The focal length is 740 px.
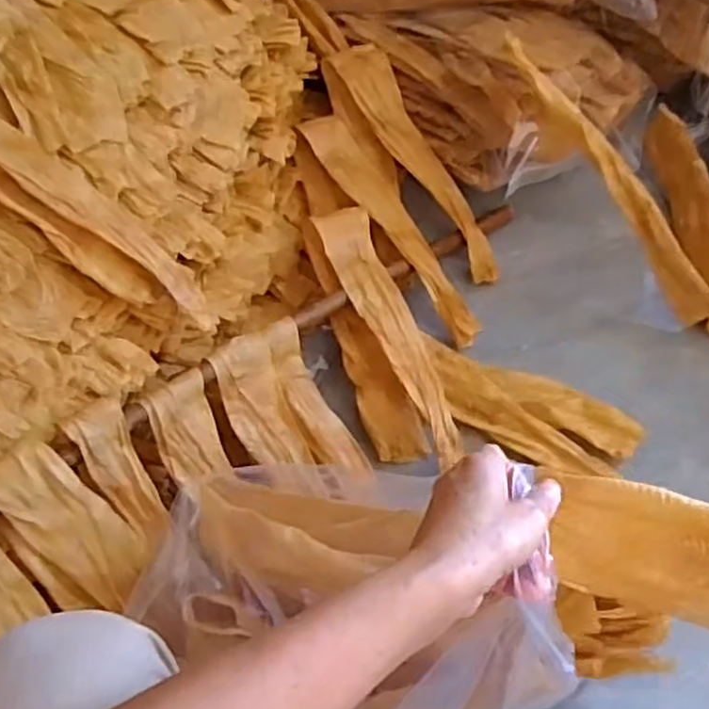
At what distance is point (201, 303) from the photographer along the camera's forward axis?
2.448ft

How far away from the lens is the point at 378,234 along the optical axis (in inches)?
36.66

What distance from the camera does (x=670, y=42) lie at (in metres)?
1.02

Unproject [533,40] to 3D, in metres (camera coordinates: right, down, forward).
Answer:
(0.213, -0.374, 0.918)

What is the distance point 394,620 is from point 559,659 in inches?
9.79

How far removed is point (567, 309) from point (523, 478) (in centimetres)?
55.2

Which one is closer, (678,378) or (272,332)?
(272,332)

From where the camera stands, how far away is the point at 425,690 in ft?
1.63

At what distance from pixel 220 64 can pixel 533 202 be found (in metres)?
0.43

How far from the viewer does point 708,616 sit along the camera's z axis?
0.42 metres

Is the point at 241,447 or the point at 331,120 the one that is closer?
the point at 241,447

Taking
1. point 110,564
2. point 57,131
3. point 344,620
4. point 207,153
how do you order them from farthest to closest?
point 207,153 → point 57,131 → point 110,564 → point 344,620

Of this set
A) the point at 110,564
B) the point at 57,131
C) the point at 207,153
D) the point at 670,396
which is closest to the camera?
the point at 110,564

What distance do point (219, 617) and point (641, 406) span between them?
566mm

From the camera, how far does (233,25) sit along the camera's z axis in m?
0.85

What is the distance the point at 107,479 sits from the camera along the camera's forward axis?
67.1 centimetres

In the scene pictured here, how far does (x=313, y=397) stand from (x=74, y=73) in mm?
404

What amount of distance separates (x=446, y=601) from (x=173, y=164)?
59.2cm

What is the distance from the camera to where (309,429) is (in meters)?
0.78

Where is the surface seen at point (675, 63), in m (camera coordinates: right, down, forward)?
(0.439, -0.397, 1.057)

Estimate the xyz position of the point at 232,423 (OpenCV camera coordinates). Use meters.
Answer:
(-0.126, 0.071, 0.754)

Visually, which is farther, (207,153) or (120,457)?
(207,153)

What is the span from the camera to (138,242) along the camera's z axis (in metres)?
0.72
